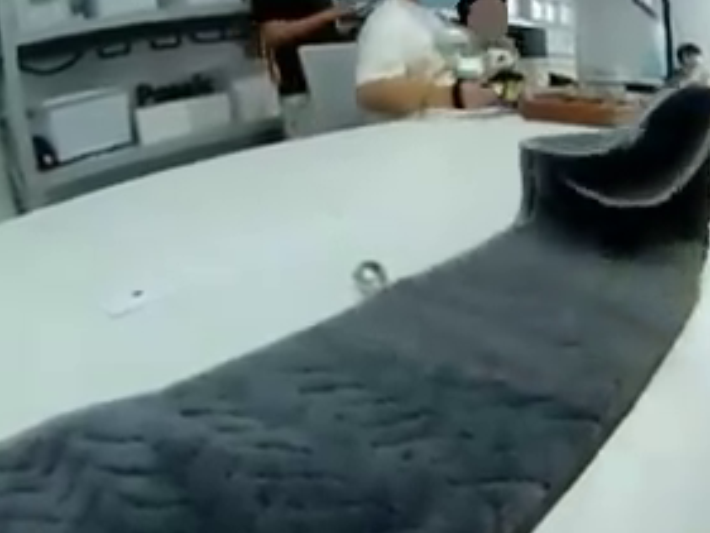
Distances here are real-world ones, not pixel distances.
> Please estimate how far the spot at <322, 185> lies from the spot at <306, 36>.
~1.45 m
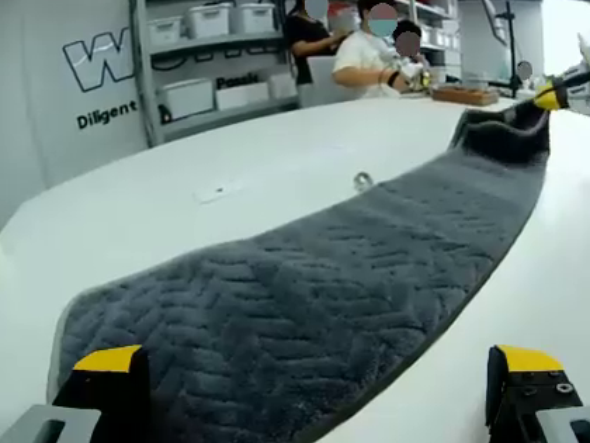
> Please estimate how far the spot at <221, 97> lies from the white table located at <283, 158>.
~1.97 m
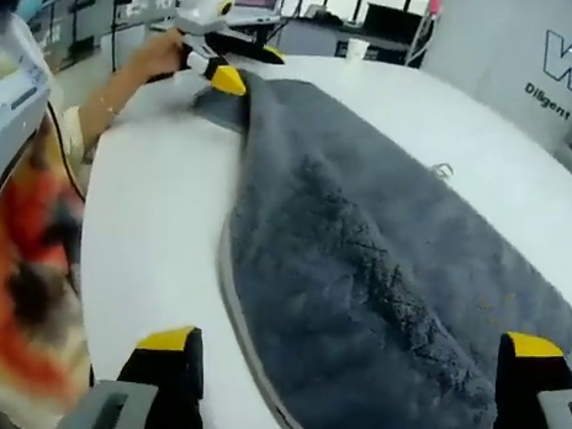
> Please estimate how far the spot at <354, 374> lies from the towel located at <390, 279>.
~0.07 m
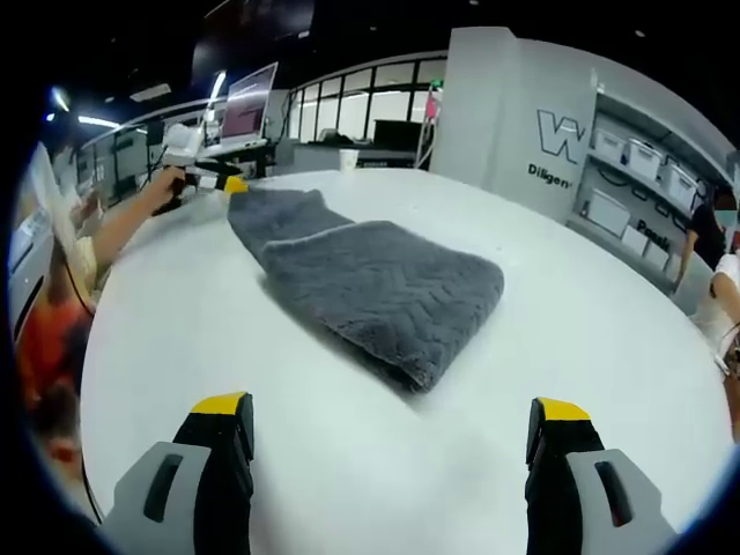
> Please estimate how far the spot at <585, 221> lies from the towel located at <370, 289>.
~2.06 m
